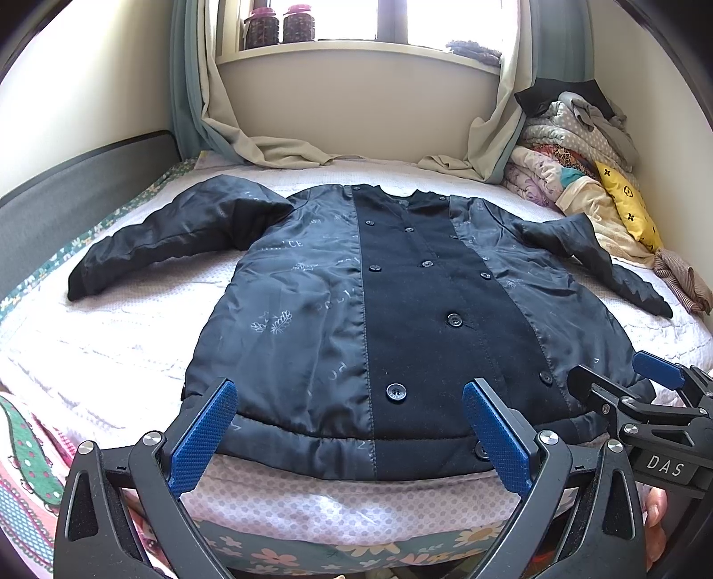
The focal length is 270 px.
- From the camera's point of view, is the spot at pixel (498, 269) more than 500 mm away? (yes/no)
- no
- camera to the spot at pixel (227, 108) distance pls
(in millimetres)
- 780 mm
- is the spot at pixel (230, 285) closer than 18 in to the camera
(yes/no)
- yes
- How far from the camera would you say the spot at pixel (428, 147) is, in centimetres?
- 99.9 cm
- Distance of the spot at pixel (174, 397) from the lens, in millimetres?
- 188 mm
